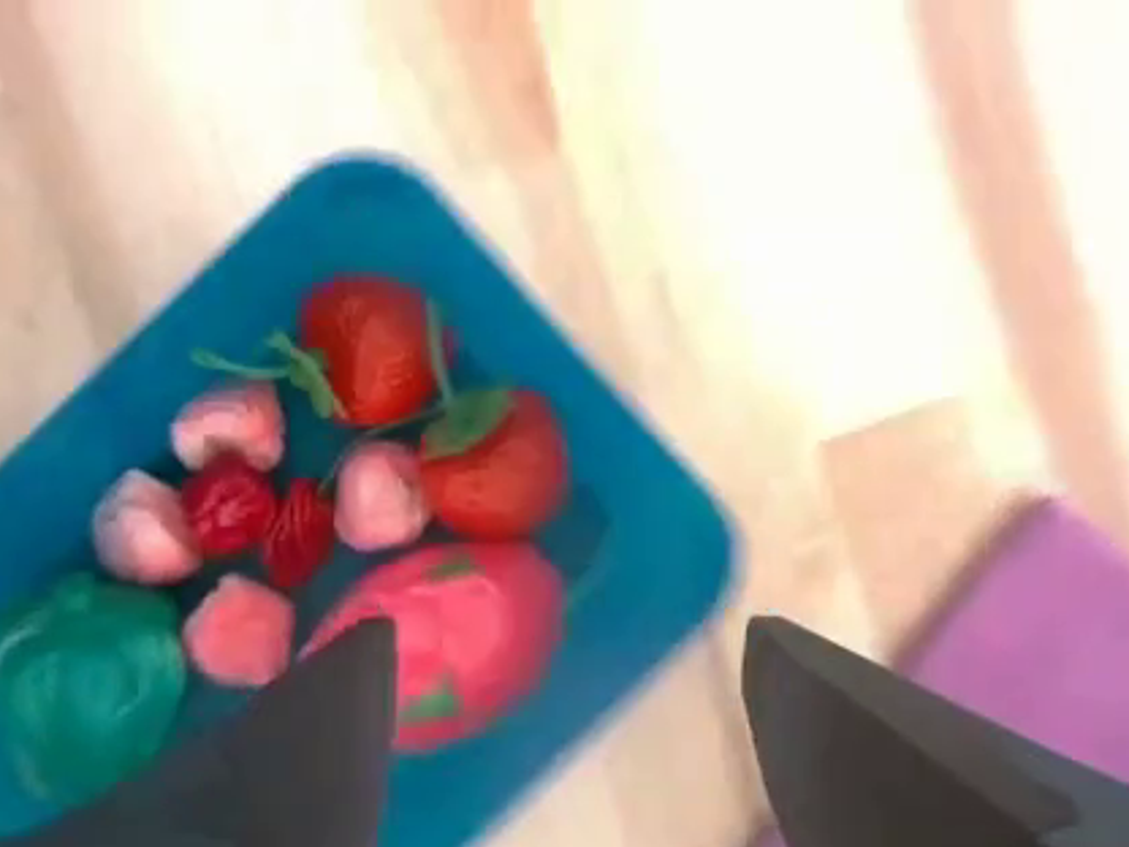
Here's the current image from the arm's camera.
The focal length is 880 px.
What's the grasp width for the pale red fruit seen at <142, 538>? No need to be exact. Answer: The real-world width of the pale red fruit seen at <142, 538> is close to 2 cm.
